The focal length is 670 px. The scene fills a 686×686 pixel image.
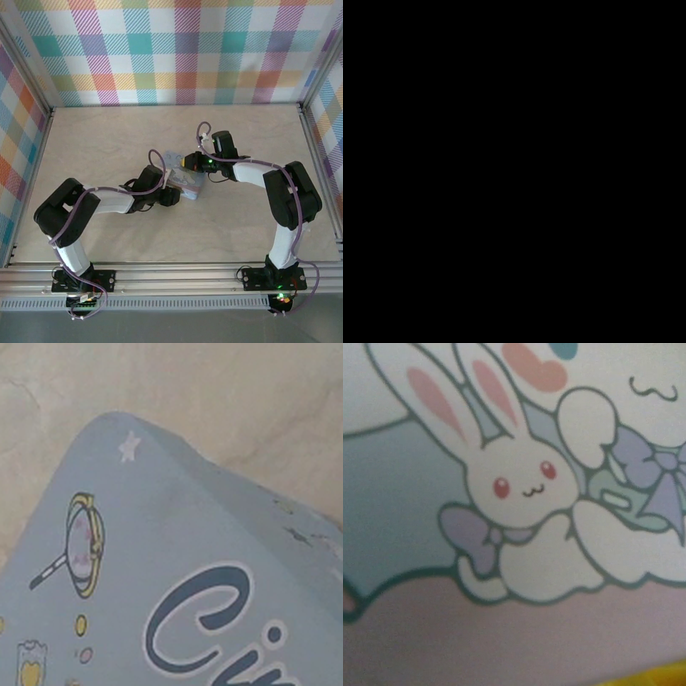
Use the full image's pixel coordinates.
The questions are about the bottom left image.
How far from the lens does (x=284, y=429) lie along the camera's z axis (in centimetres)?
20.5

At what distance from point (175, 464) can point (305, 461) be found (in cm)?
8.1

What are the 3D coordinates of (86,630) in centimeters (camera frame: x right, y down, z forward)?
(-1.8, 2.4, 13.4)

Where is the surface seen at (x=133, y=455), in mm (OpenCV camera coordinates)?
(-7, -11, 131)

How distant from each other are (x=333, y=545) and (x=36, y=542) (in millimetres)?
65

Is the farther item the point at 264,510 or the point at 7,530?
the point at 7,530

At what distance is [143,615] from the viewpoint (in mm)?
122

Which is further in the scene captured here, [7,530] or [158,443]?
[7,530]

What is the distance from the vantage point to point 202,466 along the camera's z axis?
12.9 centimetres

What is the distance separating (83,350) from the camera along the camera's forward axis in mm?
297

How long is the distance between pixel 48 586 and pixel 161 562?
0.036 m

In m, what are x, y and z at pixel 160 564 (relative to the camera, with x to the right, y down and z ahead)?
(-0.002, 0.009, 0.121)

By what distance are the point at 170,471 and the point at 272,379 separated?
101mm

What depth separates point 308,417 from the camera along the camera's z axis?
20.0cm

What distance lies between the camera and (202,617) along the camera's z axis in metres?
0.112

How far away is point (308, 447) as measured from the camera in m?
0.196

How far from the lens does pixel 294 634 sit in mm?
99

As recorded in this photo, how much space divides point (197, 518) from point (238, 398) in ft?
0.368

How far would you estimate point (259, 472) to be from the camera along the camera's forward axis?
207mm

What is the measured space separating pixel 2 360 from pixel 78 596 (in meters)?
0.245
